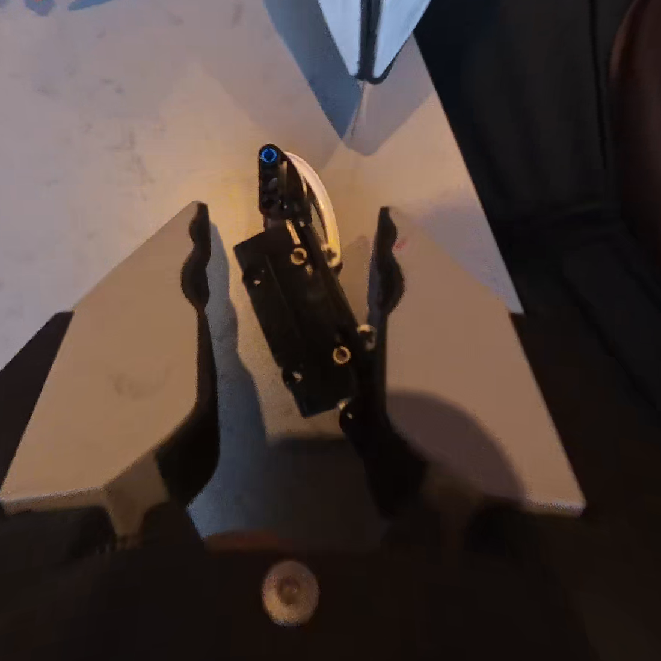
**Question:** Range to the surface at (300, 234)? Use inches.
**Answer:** It's 5.7 inches away.

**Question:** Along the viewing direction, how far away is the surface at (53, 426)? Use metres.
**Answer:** It's about 0.071 metres away.

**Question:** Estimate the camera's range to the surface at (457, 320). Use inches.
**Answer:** I'd estimate 3.7 inches.

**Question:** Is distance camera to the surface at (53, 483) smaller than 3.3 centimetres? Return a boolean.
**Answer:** false

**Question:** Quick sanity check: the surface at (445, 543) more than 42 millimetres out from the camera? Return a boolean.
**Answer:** true

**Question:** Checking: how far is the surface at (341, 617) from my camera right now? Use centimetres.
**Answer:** 5.4 centimetres or so.

